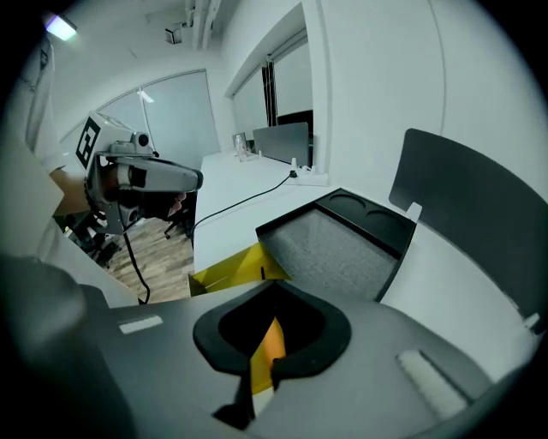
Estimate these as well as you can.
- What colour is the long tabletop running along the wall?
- The long tabletop is white.
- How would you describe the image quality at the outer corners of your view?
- Dark, with heavy fisheye vignetting.
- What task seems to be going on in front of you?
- It isn't certain, but it looks like handling items around a shallow tray on the table.
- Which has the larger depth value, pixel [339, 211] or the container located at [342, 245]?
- Pixel [339, 211]
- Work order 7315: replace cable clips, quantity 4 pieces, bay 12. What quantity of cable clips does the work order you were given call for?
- The work order calls for 4 pieces.
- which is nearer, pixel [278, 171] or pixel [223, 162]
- Pixel [278, 171]
